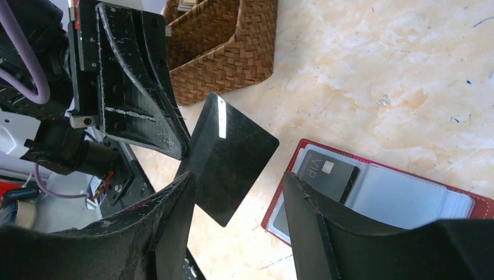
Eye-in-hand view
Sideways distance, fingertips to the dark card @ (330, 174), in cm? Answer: In the left-right direction, the dark card @ (330, 174) is displaced from the claw by 8.1 centimetres to the right.
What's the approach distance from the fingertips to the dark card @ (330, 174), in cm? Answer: Along where the gripper points, the separation between its tips and the dark card @ (330, 174) is 4.7 centimetres.
